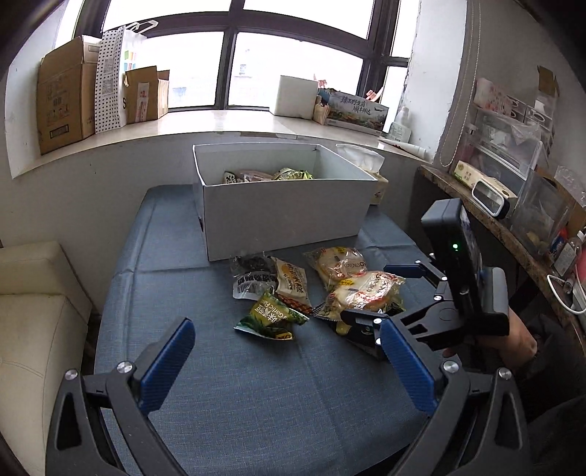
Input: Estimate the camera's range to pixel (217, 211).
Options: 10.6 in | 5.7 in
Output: 10.6 in
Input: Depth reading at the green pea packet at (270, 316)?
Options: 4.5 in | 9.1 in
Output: 9.1 in
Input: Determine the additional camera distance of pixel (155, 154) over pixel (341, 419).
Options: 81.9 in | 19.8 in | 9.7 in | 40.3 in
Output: 9.7 in
